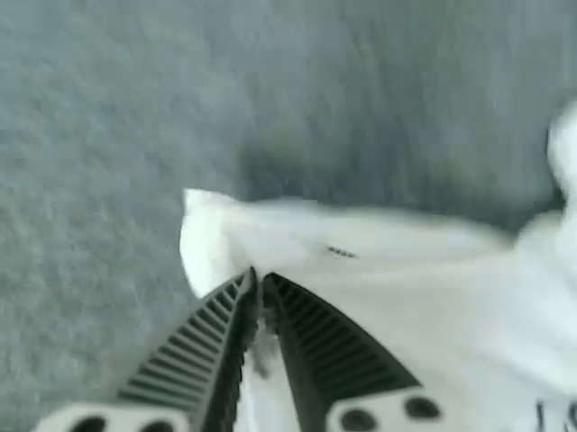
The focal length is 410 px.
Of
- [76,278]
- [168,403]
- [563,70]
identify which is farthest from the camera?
[563,70]

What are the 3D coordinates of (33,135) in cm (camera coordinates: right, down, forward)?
(-12.1, -3.9, 19.4)

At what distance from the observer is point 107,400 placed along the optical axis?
7.8 cm

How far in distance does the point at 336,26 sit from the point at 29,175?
0.545ft

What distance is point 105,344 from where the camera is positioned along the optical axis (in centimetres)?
18.7

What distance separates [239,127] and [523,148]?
0.470 ft

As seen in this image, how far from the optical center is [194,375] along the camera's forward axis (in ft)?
0.281

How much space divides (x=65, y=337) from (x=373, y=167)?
0.542ft

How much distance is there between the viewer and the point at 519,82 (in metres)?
0.209

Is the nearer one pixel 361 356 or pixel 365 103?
pixel 361 356

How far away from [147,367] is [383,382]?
50 mm

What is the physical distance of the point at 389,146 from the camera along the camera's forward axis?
20.3 cm

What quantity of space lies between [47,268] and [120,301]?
0.037 m

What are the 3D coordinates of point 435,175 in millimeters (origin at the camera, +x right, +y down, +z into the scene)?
(74, -20, 203)

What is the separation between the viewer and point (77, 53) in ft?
0.652

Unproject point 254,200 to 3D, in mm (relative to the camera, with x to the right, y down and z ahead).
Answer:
(-16, -8, 198)

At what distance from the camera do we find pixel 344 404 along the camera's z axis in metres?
0.073

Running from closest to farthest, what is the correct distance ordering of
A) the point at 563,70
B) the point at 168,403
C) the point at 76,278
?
the point at 168,403
the point at 76,278
the point at 563,70

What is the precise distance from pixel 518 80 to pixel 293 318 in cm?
18.3

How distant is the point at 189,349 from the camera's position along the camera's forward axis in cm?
9.3

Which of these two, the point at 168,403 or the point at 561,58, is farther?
the point at 561,58

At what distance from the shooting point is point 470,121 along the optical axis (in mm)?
206
